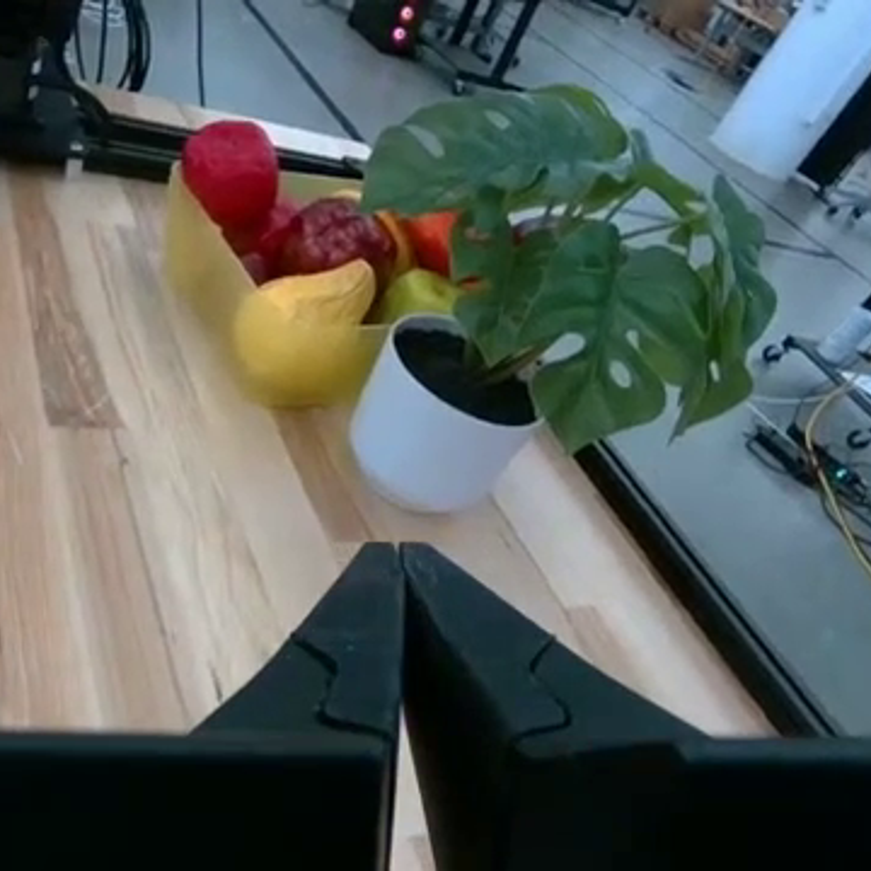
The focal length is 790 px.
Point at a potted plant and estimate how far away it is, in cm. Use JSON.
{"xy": [647, 293], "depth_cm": 32.9}
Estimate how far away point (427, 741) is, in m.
0.084
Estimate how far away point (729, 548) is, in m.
2.187
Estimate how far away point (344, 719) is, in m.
0.060
